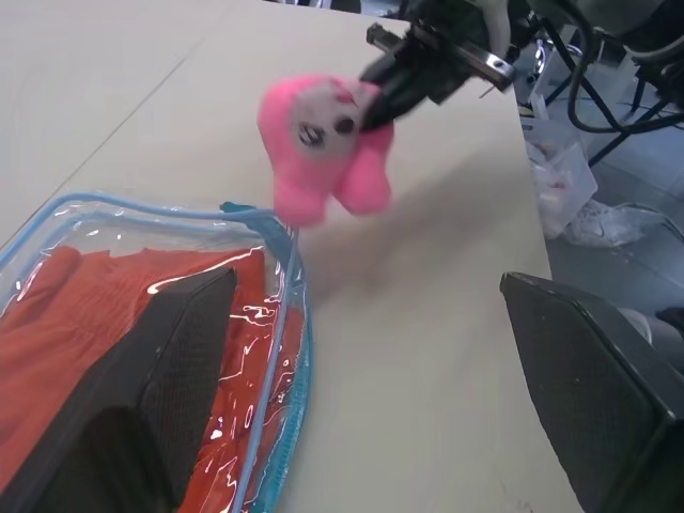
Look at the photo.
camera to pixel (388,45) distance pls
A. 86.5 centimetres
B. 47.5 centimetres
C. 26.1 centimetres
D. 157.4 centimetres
C.
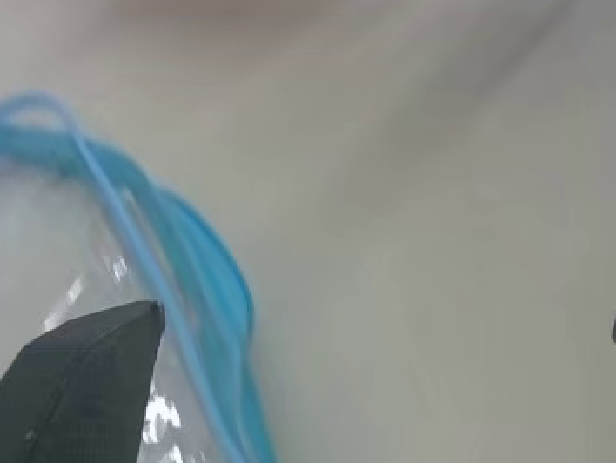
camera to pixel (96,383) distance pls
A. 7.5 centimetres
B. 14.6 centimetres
A.
